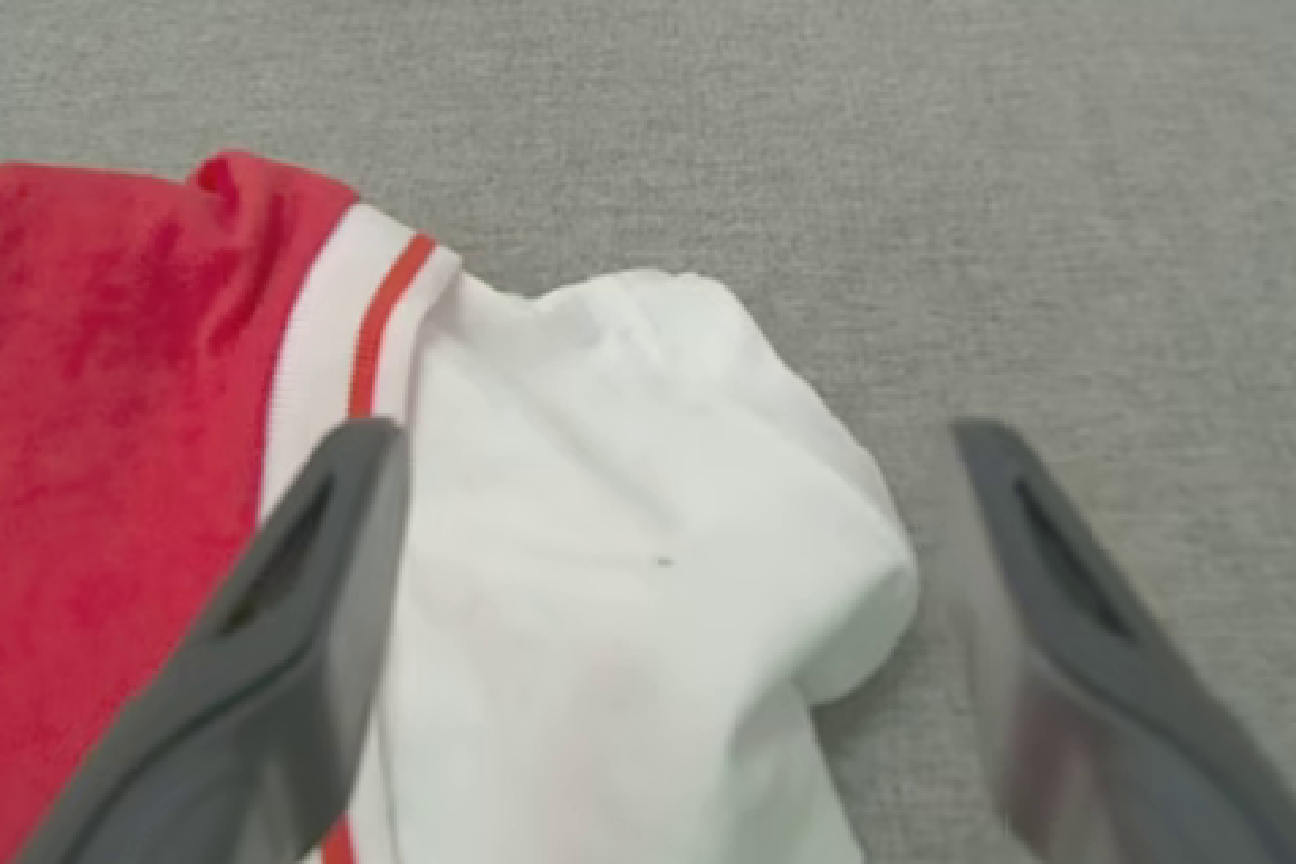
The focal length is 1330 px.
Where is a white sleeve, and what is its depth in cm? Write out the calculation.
Position in the image: (650, 596)
Endpoints: (389, 802), (854, 842)
Size in the image = sqrt((854 - 389)^2 + (842 - 802)^2) = 467 px
True size ≈ 5.7 cm
Distance = focal length * true size / size in the image = 1330 * 5.7 / 467 = 16.2 cm
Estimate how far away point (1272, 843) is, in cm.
7.3
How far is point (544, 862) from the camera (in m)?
0.150
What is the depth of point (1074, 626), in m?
0.088
